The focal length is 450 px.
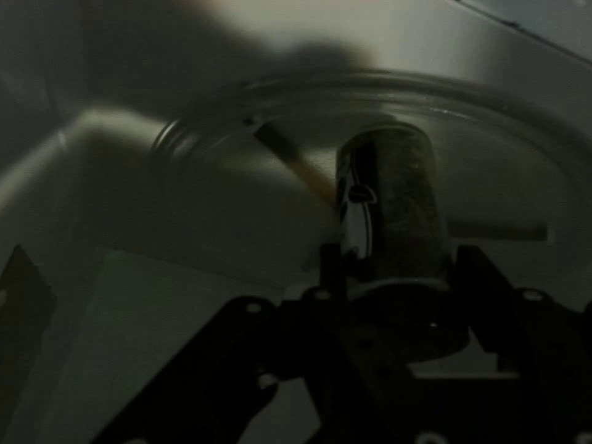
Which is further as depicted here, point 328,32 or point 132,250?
point 132,250

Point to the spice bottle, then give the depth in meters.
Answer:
(390, 200), 0.166 meters

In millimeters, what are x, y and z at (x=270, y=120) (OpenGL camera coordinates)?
(-13, 50, -224)

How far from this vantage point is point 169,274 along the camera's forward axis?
17.48 inches

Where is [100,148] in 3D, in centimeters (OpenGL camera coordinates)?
(-11.4, 4.3, -26.8)

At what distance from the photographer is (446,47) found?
0.166 meters

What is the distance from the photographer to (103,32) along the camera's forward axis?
189 millimetres

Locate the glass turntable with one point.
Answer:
(532, 179)

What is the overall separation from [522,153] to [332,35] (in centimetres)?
11.0

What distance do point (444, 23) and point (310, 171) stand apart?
118mm

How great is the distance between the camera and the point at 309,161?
251 millimetres

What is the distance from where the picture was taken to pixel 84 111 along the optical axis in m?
0.232

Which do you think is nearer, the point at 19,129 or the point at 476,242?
the point at 19,129

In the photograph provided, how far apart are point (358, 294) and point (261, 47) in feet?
0.345

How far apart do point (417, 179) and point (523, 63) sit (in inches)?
2.27

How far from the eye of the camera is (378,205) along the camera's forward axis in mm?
166

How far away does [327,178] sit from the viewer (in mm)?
265

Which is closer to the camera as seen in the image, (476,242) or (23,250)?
(23,250)

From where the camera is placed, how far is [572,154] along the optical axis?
206mm
